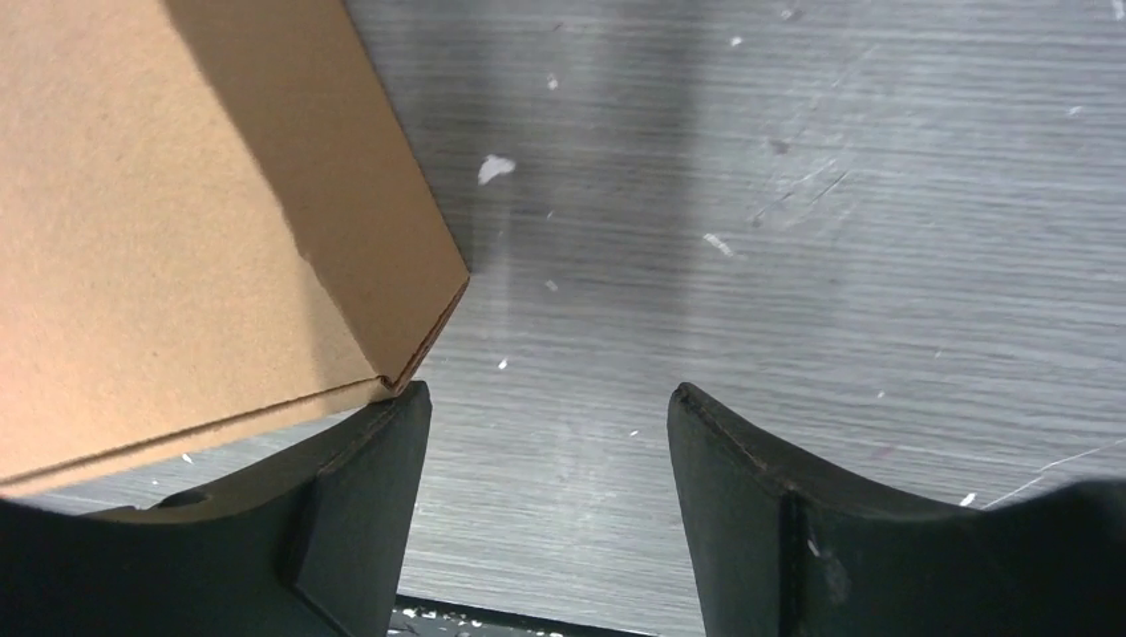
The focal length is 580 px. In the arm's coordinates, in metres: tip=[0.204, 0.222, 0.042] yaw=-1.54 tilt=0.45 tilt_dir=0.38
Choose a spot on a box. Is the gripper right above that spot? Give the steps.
Box: pixel (233, 268)
Where the gripper would land: (563, 336)
Offset right in the image ≈ -0.059 m
Offset up in the image ≈ 0.042 m
Image right, in the arm's axes = (cos(yaw), sin(yaw)) = (cos(-1.54), sin(-1.54)) = (0.031, -1.000)
Image up, in the arm's axes = (-sin(yaw), cos(yaw)) = (1.000, 0.031)
Move = offset right × image right + offset up × image up = -0.059 × (0.031, -1.000) + 0.042 × (1.000, 0.031) = (0.040, 0.060) m
Goal = tip + move = (0.204, 0.222) + (0.040, 0.060) = (0.244, 0.282) m
Distance to move = √(0.040² + 0.060²) = 0.072 m
Lined up (within 0.02 m)? 0.072 ≥ 0.02, so no
